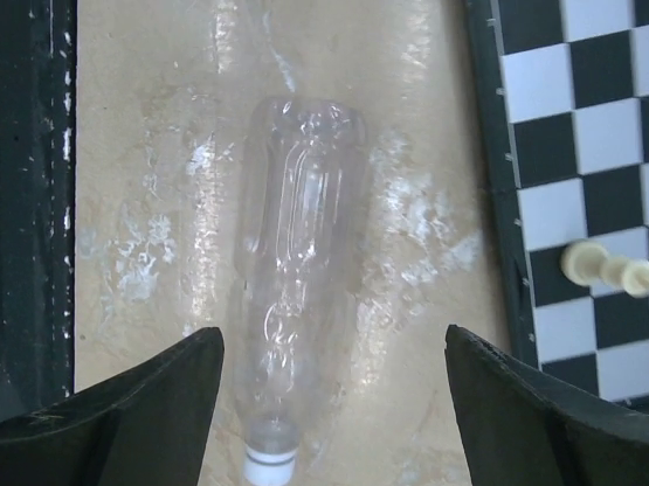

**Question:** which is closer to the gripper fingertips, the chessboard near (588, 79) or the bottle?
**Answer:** The bottle.

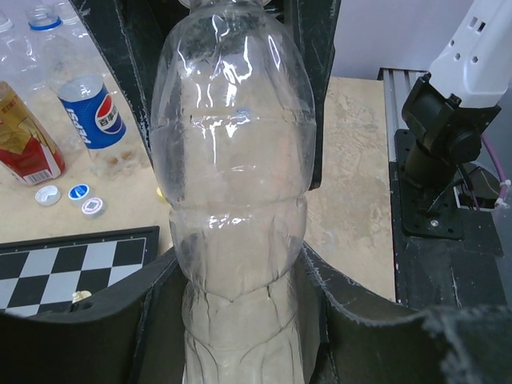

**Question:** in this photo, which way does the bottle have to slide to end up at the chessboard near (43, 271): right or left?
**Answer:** Left.

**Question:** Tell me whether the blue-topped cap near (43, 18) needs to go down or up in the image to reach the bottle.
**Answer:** Down.

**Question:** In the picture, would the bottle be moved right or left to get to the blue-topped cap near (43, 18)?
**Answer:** Left.

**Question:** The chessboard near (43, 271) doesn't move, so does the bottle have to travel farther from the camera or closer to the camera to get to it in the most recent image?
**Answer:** Farther.

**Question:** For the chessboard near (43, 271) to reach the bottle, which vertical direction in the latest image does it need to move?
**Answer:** Up.

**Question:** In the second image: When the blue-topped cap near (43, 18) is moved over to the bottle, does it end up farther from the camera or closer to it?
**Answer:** Closer.

